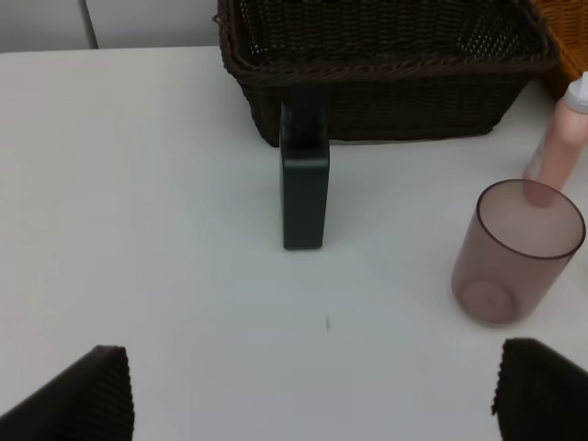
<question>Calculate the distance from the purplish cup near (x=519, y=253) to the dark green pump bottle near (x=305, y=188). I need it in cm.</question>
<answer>around 14.9 cm</answer>
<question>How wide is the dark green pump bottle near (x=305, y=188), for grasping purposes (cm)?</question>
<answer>around 3.4 cm</answer>
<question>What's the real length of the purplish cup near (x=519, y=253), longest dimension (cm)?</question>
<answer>around 11.0 cm</answer>
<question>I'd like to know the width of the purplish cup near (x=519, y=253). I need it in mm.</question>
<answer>around 65 mm</answer>
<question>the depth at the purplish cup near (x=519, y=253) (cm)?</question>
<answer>around 35.1 cm</answer>
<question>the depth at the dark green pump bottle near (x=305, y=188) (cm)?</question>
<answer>around 40.2 cm</answer>
